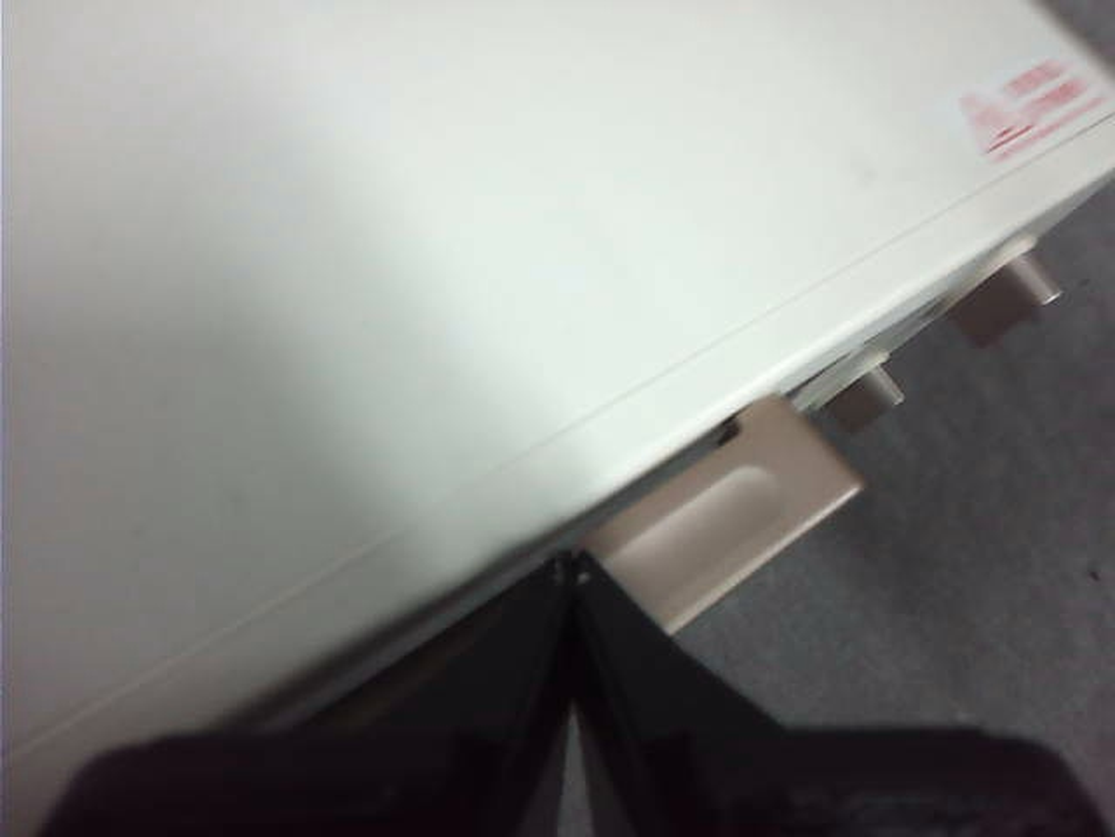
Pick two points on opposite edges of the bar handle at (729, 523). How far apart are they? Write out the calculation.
True size ~ 2.2 cm
Endpoints: (688, 471), (762, 563)
Size in pixels = sqrt((762 - 688)**2 + (563 - 471)**2) = 118 px
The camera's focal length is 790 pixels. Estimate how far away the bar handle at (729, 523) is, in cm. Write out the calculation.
Distance = focal length * true size / size in pixels = 790 * 2.2 / 118 = 14.7 cm
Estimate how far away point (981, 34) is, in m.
0.212
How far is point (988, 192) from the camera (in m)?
0.187
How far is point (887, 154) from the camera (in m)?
0.185
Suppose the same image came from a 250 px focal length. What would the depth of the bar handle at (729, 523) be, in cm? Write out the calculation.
Distance = focal length * true size / size in pixels = 250 * 2.2 / 118 = 4.7 cm
